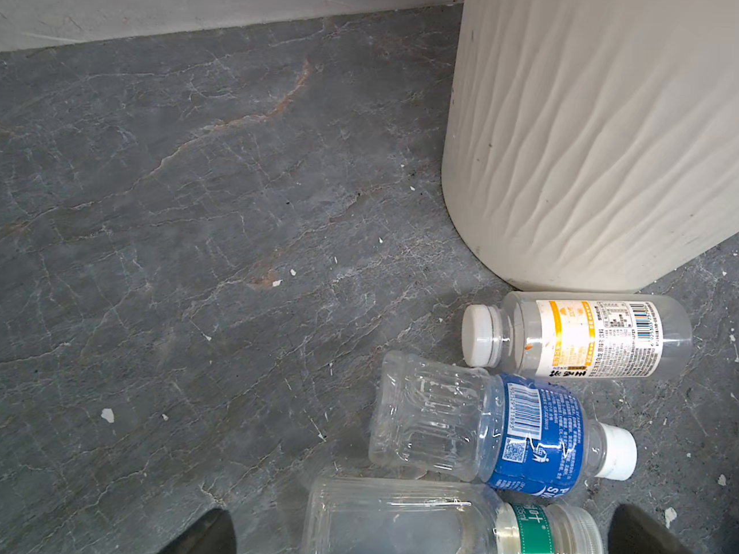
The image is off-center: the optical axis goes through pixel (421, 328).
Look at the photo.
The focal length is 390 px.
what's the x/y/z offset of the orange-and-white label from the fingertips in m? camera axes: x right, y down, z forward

(0.115, -0.037, 0.152)

